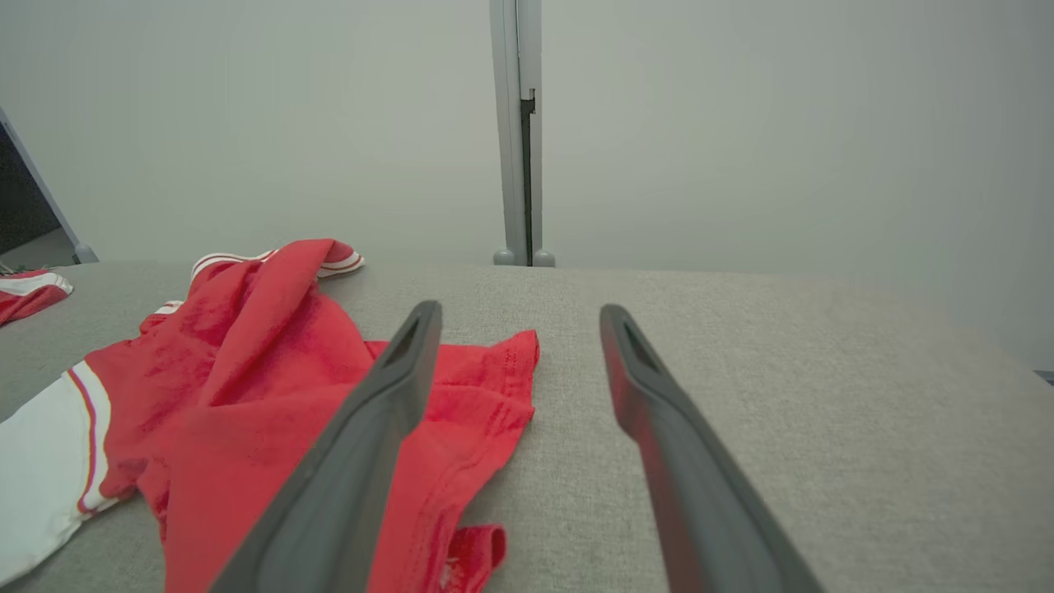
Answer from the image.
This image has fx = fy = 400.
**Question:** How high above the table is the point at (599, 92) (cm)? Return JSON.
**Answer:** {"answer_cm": 13.7}

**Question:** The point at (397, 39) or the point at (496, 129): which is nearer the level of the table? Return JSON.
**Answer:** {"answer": "point at (496, 129)"}

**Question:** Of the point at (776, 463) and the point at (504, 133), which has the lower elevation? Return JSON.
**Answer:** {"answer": "point at (776, 463)"}

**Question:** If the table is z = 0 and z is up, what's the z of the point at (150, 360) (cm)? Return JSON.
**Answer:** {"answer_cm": 2.9}

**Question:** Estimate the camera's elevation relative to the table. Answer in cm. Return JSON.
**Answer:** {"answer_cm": 18.7}

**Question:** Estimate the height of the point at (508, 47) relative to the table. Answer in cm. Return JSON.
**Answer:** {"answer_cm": 19.4}

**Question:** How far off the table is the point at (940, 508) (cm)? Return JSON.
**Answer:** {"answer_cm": 0.0}

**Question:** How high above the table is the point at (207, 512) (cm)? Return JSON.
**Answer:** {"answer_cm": 2.4}

